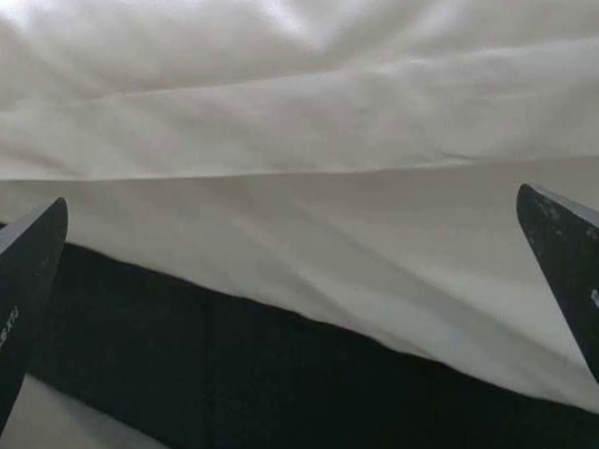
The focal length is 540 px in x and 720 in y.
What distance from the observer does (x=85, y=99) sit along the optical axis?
11.86 inches

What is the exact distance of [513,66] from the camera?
0.799 ft

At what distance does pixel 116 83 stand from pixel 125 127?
0.067ft

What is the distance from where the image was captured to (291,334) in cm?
40.8

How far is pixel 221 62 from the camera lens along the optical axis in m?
0.271

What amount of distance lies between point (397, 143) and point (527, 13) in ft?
0.234

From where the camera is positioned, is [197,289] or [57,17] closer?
[57,17]

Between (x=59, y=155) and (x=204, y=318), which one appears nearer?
(x=59, y=155)

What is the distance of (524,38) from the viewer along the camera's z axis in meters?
0.239

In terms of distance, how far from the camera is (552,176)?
10.55 inches

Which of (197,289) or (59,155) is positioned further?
(197,289)

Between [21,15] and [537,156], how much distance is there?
0.283m

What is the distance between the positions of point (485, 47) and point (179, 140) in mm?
162

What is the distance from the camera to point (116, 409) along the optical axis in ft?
1.578

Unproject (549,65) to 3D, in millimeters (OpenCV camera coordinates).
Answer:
(106, -52, 240)

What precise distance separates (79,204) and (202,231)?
0.335 ft

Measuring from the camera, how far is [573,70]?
238 millimetres

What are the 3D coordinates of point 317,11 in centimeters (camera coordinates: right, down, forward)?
(0.8, -7.5, 25.2)

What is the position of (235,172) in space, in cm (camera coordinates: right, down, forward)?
(-3.7, -2.3, 30.6)

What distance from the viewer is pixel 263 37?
0.856ft

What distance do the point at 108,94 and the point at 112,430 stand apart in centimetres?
30.0
